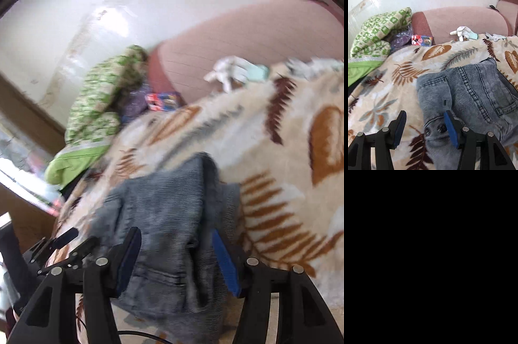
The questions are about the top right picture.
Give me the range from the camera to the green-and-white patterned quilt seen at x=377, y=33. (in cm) 34.0 cm
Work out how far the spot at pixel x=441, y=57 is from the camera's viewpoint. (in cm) 35.1 cm
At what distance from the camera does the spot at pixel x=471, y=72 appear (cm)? 18.2 cm
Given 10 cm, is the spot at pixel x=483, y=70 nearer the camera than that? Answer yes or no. no
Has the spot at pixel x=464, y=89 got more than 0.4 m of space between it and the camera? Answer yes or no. no
